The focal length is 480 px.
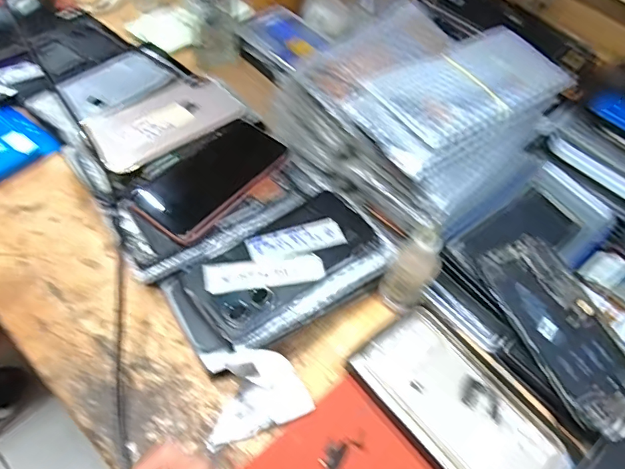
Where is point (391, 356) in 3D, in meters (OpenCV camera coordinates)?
(0.066, 0.103, 0.403)

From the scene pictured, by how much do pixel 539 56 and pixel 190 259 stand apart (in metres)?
0.356

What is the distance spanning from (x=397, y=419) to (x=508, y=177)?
262mm

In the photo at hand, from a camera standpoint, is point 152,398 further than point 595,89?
No

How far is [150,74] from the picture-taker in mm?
581

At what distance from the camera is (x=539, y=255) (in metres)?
0.429

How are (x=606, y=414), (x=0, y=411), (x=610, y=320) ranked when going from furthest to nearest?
(x=0, y=411) > (x=610, y=320) > (x=606, y=414)

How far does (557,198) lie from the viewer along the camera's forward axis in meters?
0.484

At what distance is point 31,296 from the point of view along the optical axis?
15.96 inches

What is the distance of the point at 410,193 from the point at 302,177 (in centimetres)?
12.8

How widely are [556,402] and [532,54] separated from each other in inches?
11.71

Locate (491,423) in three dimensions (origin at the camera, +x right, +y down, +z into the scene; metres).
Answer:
(0.142, 0.151, 0.379)

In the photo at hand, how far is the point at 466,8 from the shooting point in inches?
19.42

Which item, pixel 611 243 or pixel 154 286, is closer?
pixel 154 286

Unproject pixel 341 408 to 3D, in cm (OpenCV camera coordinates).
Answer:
(2.3, 13.8, 37.4)

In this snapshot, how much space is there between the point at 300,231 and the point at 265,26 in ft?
1.070

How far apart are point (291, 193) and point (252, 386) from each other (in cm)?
18.6

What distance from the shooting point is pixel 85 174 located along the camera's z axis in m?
0.466

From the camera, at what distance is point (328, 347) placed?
1.338 feet

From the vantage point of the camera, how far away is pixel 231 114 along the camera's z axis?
504mm

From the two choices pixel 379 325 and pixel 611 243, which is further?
pixel 611 243

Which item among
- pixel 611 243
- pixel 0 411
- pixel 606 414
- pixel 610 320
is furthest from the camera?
pixel 0 411

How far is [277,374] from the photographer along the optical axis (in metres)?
0.368
